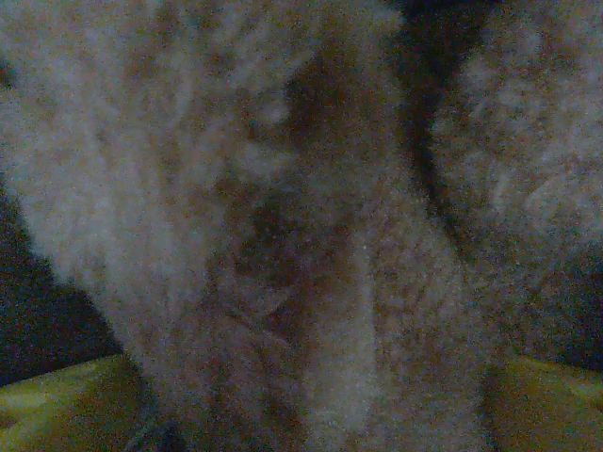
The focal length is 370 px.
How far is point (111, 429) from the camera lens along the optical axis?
8.1 centimetres

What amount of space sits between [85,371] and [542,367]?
0.096m

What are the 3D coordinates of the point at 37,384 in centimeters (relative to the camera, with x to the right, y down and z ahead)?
(-5.3, 3.2, 7.2)

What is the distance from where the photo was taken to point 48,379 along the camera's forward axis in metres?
0.075

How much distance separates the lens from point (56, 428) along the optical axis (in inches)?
2.50

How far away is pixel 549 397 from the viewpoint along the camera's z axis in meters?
0.067

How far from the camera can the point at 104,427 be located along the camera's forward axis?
7.8 cm

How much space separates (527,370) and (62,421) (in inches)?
3.55

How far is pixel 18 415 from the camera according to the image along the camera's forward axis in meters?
0.066

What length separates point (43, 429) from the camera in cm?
6.1

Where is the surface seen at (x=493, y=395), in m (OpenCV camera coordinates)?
(0.045, 0.040, 0.087)

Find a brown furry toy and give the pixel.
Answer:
(311, 236)

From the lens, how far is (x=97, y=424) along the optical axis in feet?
0.248

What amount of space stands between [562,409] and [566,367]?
1.5 cm

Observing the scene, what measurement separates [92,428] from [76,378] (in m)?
0.011
